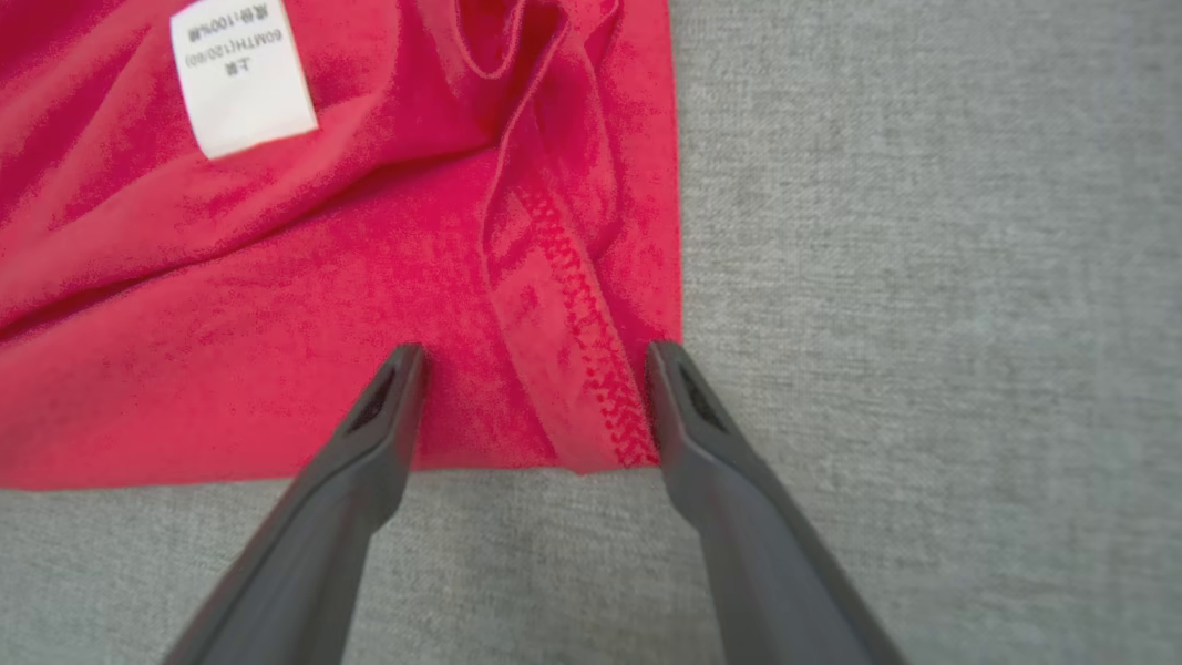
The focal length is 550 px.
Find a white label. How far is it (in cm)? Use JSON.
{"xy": [235, 48], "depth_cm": 11.3}
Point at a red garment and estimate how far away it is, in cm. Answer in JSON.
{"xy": [132, 306], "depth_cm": 12.4}
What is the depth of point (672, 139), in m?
0.11
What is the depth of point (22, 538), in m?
0.14
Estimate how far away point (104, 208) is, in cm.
13.0
